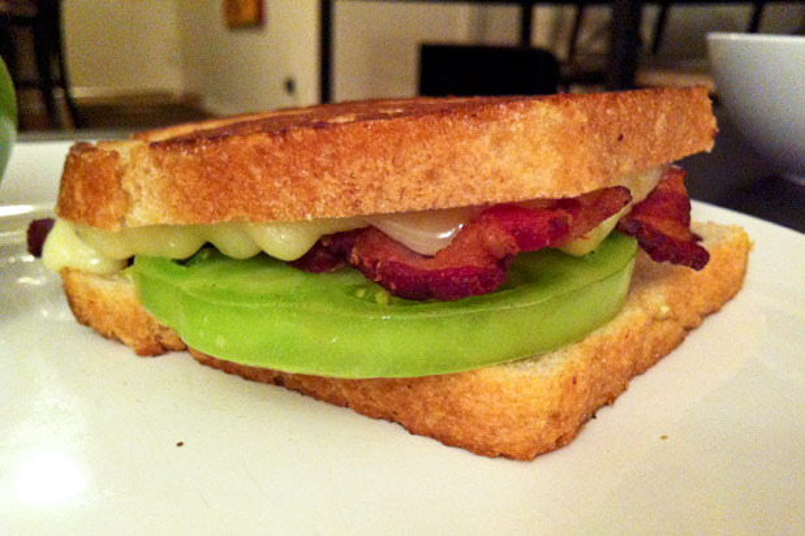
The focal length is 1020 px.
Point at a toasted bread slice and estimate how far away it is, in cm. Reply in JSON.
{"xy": [494, 390], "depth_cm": 17.9}
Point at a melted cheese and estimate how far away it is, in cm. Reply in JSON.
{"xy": [283, 236], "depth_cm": 18.6}
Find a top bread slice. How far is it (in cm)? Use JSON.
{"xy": [379, 156], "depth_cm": 17.5}
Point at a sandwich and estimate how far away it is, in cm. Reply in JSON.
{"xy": [408, 255], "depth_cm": 17.9}
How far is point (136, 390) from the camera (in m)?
0.193
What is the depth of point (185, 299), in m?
0.189
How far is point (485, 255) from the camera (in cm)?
17.2
